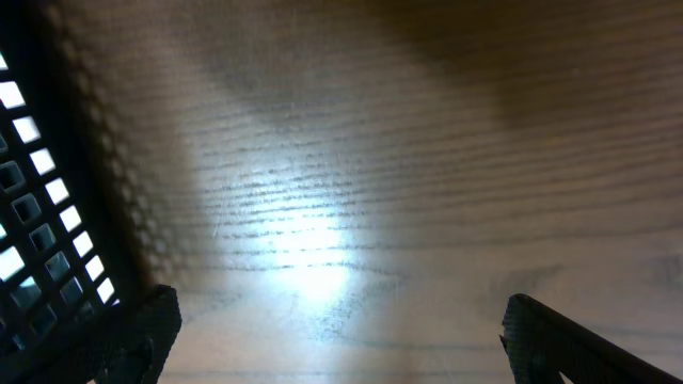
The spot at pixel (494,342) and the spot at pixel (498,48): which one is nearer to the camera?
It looks like the spot at pixel (498,48) is nearer.
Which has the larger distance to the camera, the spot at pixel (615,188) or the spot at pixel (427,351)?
The spot at pixel (427,351) is further.
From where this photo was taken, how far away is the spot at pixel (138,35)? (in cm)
That's 13.3 centimeters.
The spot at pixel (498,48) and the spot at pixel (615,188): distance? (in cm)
Close to 8.5 centimeters.
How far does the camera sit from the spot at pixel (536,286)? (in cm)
About 17.7 centimeters.
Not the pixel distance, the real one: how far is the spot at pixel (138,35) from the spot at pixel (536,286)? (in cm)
Best guess: 21.5 centimeters.
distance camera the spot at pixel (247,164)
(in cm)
About 15.4 centimeters from the camera.
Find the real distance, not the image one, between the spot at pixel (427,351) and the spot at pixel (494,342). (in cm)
About 3.8 centimeters, straight-line.
